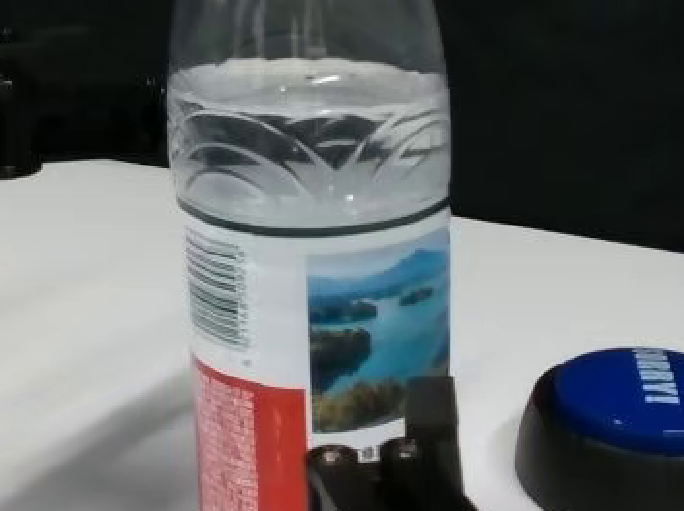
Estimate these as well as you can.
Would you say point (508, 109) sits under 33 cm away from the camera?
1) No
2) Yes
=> 1
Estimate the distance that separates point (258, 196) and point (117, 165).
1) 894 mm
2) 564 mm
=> 2
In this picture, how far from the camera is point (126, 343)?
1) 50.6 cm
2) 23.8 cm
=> 1
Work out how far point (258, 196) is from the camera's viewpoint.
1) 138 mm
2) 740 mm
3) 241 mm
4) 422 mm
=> 3
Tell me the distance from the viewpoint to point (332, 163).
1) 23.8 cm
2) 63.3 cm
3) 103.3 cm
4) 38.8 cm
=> 1
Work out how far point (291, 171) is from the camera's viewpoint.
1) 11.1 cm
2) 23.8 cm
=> 2
